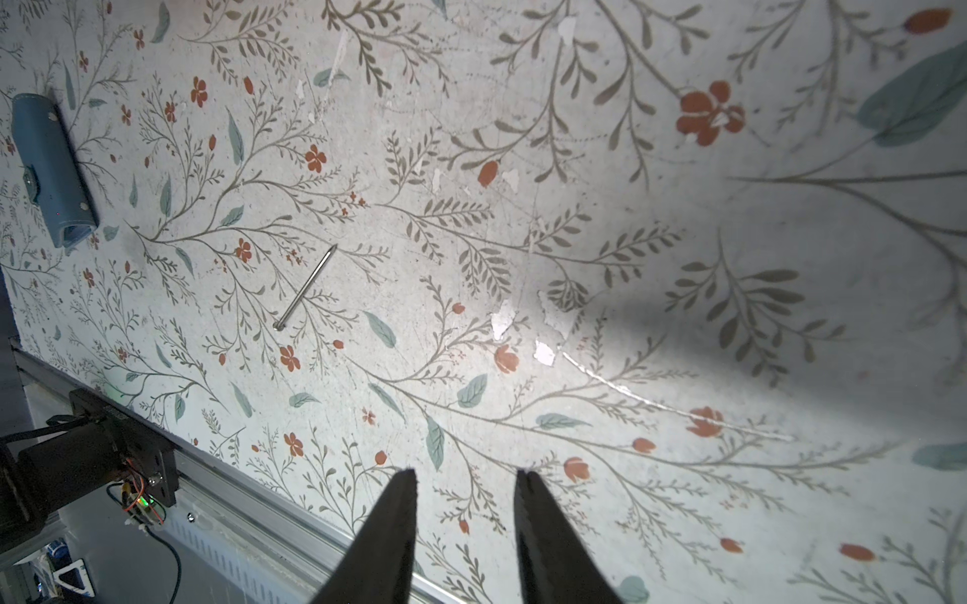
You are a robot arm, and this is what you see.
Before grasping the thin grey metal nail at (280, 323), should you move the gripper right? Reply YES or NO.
NO.
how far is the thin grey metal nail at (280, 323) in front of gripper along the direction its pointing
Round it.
13 cm.
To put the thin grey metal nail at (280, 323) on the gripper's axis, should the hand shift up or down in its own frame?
Down.
